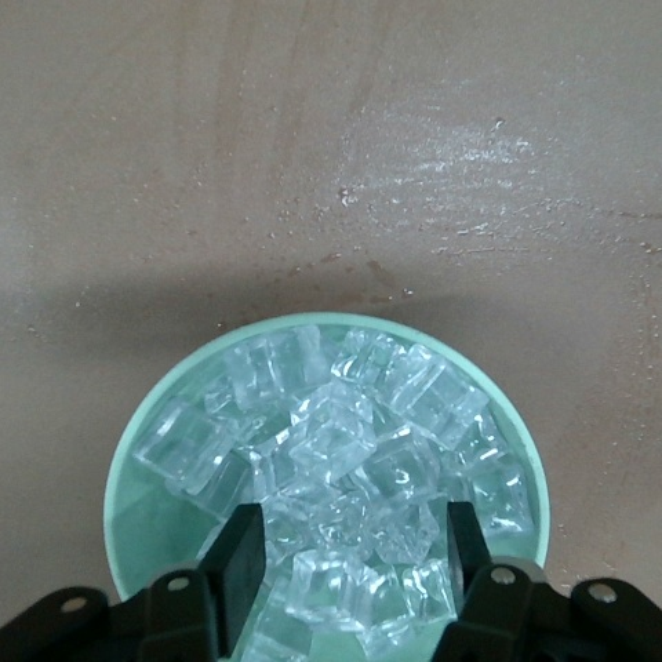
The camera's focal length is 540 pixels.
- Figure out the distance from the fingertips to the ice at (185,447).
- Approx. 2.3 inches.
